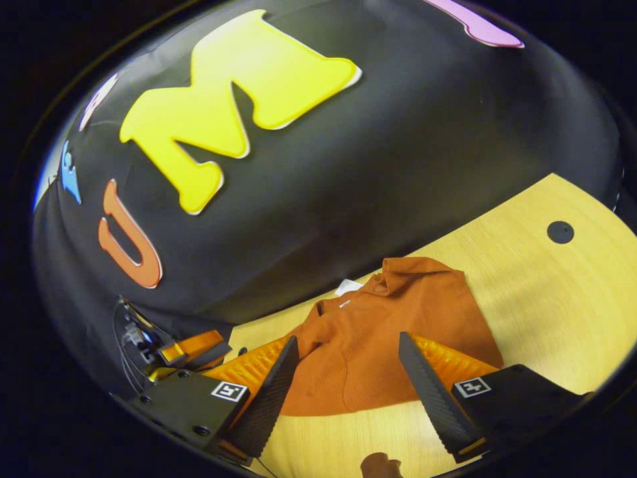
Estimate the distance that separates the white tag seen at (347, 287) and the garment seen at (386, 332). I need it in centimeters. 20.2 centimeters.
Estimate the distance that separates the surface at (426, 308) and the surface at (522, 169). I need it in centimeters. 40.7 centimeters.
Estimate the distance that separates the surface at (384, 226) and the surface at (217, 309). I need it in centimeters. 55.0 centimeters.
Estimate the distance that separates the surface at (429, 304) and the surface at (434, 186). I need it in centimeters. 24.0 centimeters.
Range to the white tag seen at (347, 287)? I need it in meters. 0.527 meters.
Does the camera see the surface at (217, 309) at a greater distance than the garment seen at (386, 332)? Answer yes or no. Yes.
